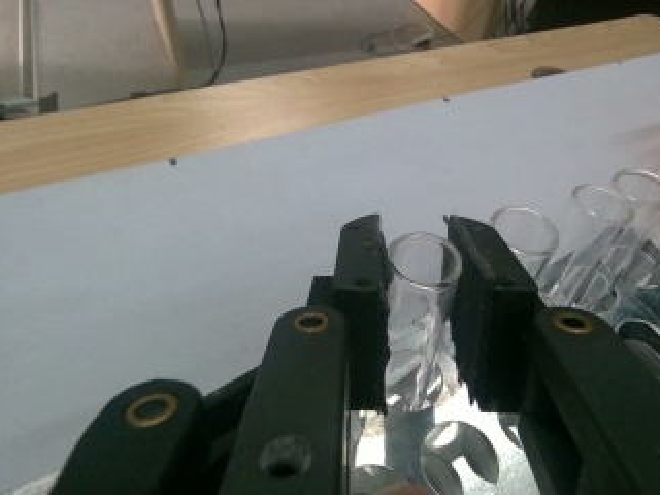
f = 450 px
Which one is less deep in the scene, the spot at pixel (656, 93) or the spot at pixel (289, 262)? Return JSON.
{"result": "spot at pixel (289, 262)"}
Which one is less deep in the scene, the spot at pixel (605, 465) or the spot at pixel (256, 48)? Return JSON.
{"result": "spot at pixel (605, 465)"}
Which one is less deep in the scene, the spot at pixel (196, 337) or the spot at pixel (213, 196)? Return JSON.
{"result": "spot at pixel (196, 337)"}
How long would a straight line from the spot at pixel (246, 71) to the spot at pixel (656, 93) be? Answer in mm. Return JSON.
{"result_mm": 1445}
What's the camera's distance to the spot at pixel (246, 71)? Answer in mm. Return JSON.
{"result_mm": 1596}
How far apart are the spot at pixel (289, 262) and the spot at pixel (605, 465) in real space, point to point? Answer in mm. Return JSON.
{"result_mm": 191}
